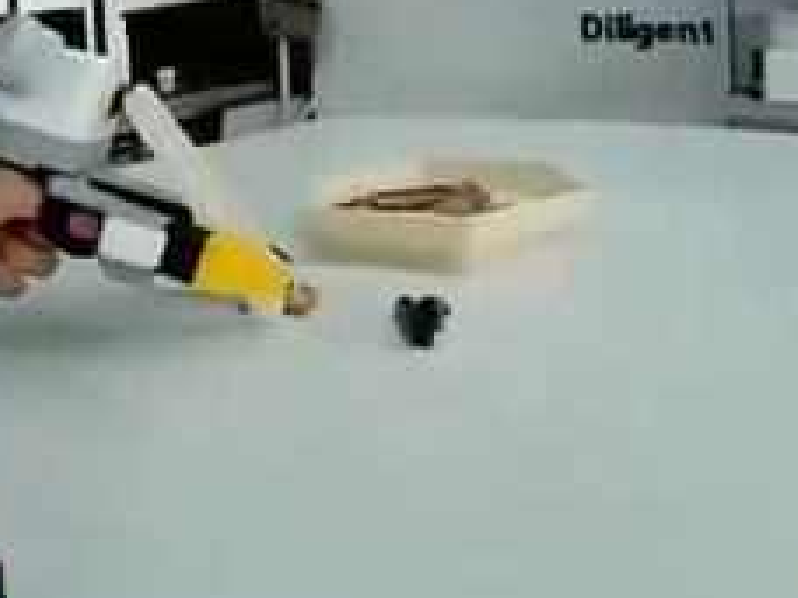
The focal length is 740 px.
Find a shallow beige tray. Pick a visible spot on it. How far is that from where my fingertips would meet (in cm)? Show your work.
Where the fingertips would meet: pixel (449, 548), depth ≈ 12.8 cm
Shallow beige tray: pixel (547, 201), depth ≈ 46.1 cm
Ahead = object depth - fingertip depth = 46.1 - 12.8 = 33.3 cm
Right of the fingertips ≈ 9.0 cm
Down from the fingertips ≈ -8.5 cm
Total distance = sqrt(ahead^2 + right^2 + down^2) = sqrt(33.3^2 + 9.0^2 + (-8.5)^2) = 35.5 cm
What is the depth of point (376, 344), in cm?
34.7
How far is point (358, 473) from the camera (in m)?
0.242
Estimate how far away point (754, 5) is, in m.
2.287
